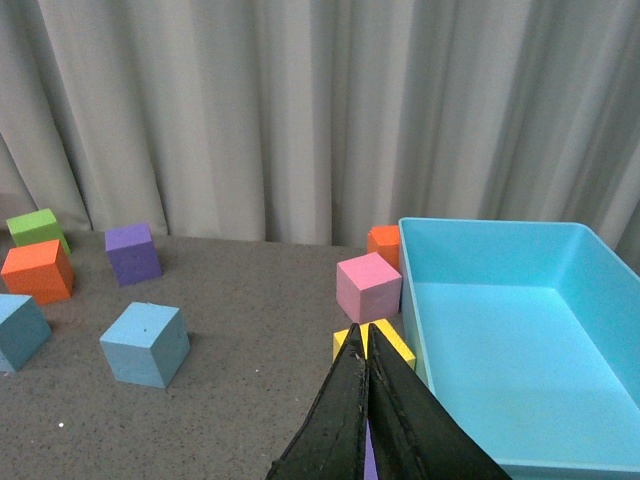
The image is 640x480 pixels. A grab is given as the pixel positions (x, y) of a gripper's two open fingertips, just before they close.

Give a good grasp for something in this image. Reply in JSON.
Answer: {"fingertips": [[103, 260], [162, 247]]}

